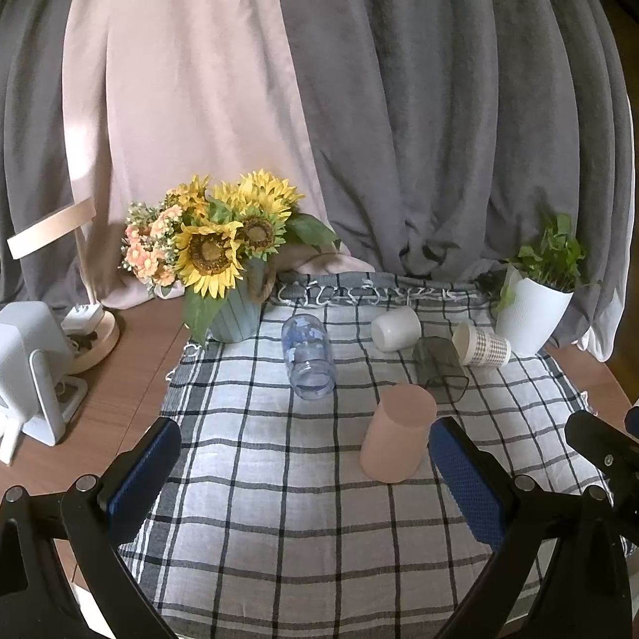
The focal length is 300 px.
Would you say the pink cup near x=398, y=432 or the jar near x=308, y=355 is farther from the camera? My answer is the jar.
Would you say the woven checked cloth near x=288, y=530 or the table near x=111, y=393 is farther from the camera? My answer is the table.
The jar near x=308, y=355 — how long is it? About 5.1 inches.
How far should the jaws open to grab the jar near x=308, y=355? Approximately 2.6 inches.
